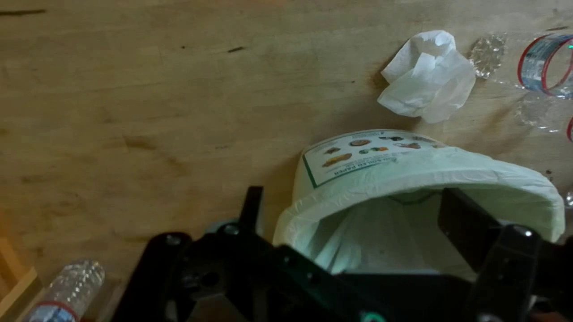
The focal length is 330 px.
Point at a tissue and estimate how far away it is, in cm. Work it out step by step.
Position in the image: (428, 73)
Opposite edges: (397, 53), (460, 106)
Span in the image = √((460 - 397)² + (106 - 53)²) = 82 px
True span ≈ 11.2 cm
Depth = focal length × true span / span in the image = 330 × 11.2 / 82 = 45.1 cm
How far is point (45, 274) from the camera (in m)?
0.541
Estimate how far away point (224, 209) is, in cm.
51.9
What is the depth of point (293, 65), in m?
0.436
